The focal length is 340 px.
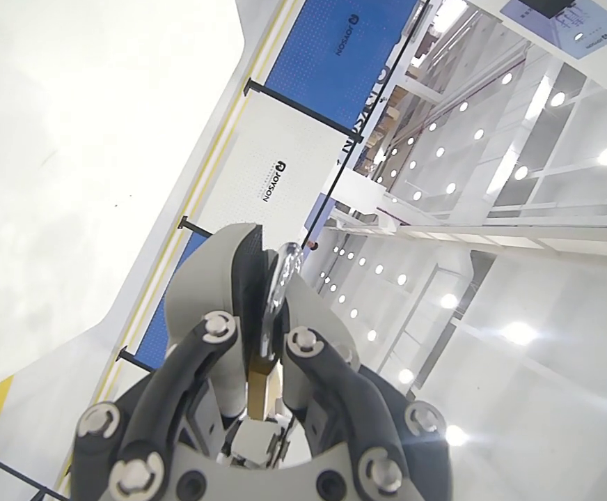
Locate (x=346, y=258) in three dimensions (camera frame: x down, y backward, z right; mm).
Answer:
(174, -7032, 878)

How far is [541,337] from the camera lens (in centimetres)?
383.8

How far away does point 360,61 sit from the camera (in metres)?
3.003

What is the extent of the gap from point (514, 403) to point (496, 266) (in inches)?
68.89

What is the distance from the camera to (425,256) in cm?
566.6

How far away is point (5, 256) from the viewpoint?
0.902ft

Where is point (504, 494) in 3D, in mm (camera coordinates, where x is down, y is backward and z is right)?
(2492, -3389, 2065)

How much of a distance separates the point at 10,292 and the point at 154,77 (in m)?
0.283

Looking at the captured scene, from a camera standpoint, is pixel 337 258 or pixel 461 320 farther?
pixel 337 258

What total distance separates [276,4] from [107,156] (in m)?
2.963

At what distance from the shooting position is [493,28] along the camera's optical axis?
430.9 centimetres

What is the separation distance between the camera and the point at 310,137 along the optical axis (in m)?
3.060

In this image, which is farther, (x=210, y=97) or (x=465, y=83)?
(x=465, y=83)

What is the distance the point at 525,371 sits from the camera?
146.33 inches

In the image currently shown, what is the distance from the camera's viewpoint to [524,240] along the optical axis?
4.141 meters

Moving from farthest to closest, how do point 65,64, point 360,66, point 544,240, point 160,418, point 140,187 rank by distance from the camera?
point 544,240 → point 360,66 → point 140,187 → point 65,64 → point 160,418

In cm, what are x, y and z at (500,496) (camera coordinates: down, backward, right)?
(252.9, -340.8, 203.5)

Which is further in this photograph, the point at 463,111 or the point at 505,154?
the point at 463,111

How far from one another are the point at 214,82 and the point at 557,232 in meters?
4.364

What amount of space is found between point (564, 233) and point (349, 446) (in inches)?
181.84

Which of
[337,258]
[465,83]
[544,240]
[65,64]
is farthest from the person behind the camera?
[337,258]

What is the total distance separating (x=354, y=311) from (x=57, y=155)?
657.6 cm

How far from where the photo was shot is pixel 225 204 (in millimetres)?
3084
